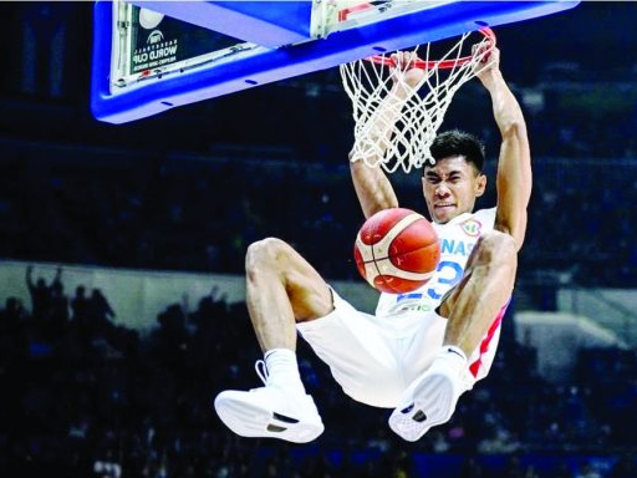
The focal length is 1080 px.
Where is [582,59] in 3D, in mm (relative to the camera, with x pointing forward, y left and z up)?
(11817, -2902, 1973)

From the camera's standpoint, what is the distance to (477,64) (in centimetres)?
517

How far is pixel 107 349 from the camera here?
1083 cm

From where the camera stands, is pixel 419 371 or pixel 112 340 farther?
pixel 112 340

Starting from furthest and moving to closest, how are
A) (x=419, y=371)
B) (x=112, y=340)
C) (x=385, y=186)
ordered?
(x=112, y=340) > (x=385, y=186) > (x=419, y=371)

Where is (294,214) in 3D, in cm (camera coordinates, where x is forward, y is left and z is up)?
(1138, 26, 26)

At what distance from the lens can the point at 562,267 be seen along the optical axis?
11286 mm

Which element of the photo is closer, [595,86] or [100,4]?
[100,4]

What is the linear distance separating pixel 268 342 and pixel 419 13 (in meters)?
1.44

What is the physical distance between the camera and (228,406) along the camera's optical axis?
4.06 metres

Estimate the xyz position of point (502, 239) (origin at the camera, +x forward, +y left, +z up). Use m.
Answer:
(4.35, -0.74, 0.00)

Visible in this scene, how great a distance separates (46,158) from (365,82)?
390 centimetres

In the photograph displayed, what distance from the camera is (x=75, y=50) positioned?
11261mm

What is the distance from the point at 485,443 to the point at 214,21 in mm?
7285

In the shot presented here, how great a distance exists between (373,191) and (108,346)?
19.9ft

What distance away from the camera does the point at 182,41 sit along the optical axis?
481cm

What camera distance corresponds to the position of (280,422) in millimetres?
4137

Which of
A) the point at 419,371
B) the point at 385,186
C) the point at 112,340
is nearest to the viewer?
the point at 419,371

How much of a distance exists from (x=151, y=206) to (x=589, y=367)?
16.0ft

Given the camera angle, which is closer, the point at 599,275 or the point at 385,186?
the point at 385,186

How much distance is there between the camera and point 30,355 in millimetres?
10363

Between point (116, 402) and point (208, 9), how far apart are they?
23.2 feet

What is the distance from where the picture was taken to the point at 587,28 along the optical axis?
11.8m
